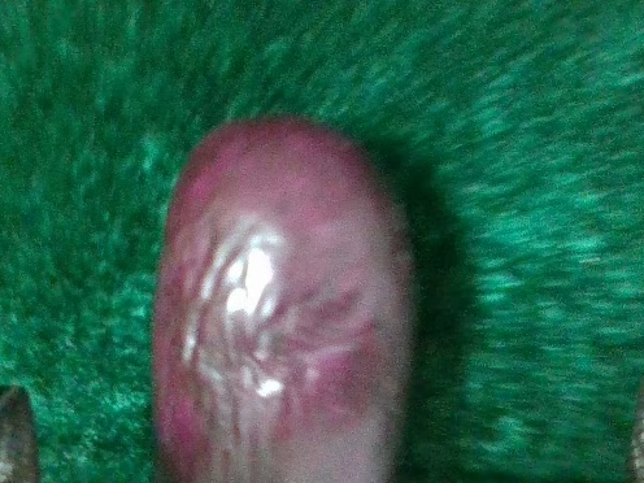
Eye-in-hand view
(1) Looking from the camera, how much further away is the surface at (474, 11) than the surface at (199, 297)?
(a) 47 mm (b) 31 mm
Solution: b
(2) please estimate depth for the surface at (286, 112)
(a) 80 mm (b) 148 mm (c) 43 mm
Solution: b
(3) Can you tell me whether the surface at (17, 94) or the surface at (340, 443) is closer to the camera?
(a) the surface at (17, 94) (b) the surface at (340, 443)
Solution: b
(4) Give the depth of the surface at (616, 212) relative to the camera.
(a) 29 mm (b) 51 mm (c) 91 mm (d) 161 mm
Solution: d
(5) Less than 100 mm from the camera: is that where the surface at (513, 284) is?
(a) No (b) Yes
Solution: a
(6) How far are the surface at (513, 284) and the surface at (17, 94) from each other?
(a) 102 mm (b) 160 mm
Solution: a
